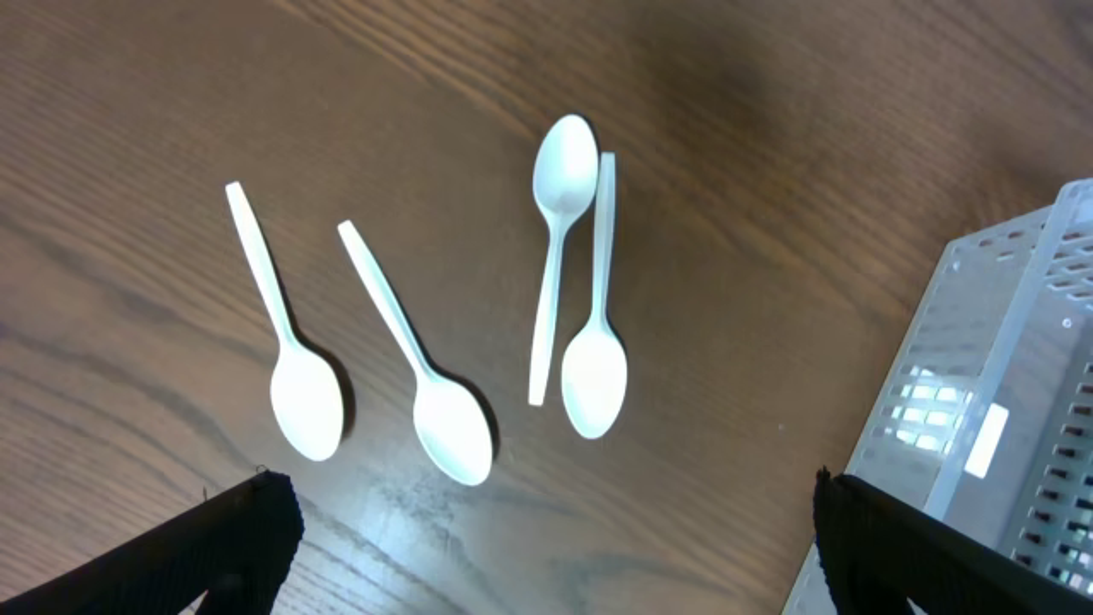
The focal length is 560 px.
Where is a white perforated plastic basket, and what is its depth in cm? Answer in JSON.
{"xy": [962, 434], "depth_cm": 24.9}
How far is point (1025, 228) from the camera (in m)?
0.290
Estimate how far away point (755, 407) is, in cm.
33.2
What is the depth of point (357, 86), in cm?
33.2
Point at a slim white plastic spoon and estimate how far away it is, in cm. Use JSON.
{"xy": [593, 361], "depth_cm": 31.8}
